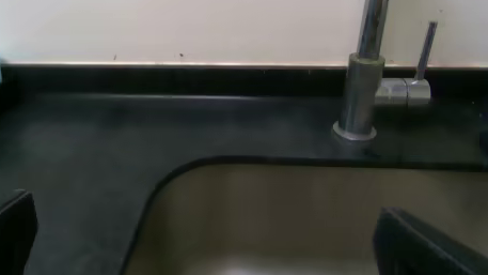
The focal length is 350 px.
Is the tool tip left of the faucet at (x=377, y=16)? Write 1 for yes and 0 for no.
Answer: 1
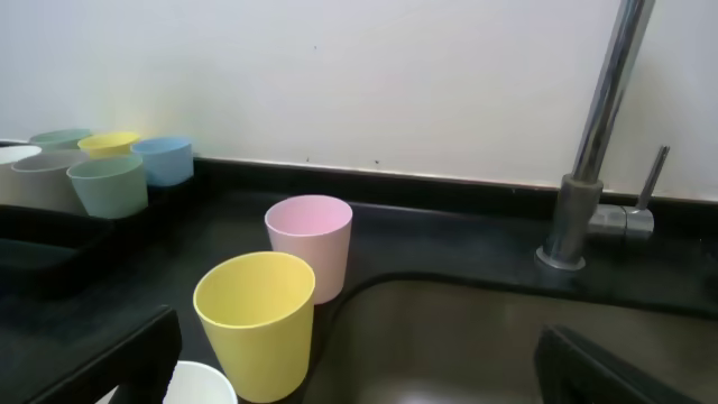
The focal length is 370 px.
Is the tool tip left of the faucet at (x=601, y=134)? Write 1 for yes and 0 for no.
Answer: 1
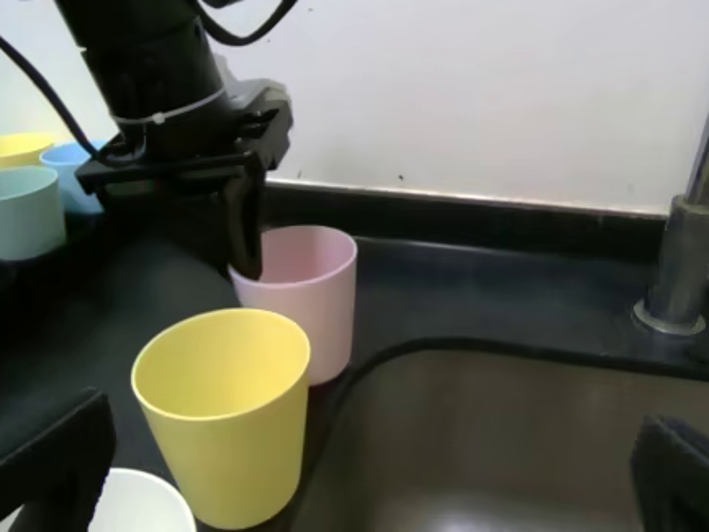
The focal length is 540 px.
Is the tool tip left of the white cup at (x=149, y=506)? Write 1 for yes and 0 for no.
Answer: 0
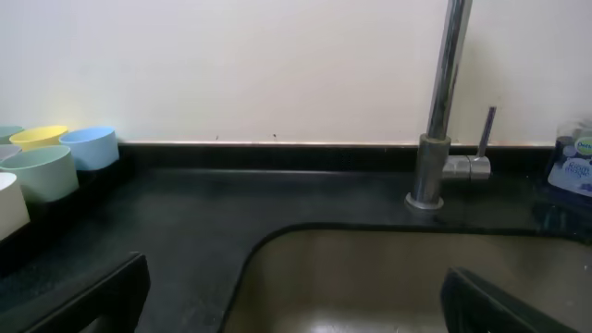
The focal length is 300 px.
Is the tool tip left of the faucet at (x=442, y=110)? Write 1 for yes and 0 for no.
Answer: 1
